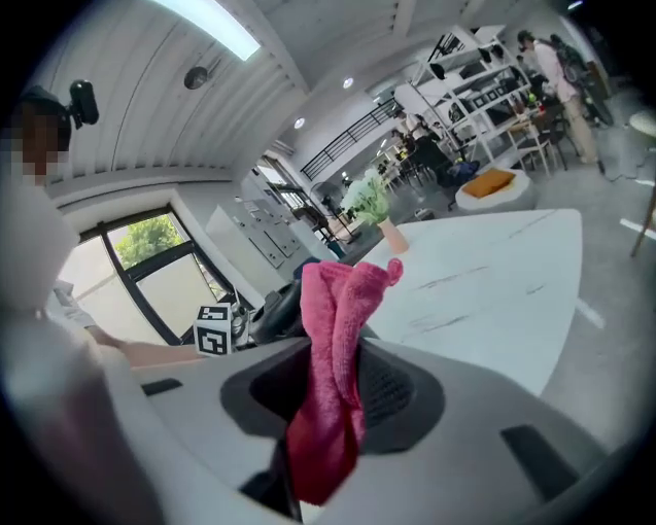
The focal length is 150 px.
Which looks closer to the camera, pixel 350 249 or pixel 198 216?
pixel 198 216

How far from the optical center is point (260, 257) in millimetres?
1521

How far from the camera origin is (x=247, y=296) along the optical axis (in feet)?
5.879

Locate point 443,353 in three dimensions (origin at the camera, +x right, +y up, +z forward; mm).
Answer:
(173, -139, 181)

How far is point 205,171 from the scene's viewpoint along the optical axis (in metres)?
1.834

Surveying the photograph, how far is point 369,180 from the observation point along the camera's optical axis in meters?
0.452

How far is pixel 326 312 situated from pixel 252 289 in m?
1.872

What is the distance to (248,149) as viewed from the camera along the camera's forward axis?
6.977 ft

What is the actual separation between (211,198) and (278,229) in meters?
1.115

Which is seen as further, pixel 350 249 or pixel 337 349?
pixel 350 249

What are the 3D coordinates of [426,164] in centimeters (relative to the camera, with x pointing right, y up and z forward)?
(146.1, 146.6, 182.9)

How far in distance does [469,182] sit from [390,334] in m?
2.226

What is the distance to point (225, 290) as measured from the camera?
1.742 m

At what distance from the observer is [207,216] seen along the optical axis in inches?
64.55

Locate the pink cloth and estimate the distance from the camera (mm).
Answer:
(333,381), 82 mm

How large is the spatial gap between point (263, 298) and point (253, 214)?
3.284 ft

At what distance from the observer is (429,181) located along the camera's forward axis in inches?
114.40

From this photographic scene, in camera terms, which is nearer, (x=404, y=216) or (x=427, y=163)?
(x=427, y=163)
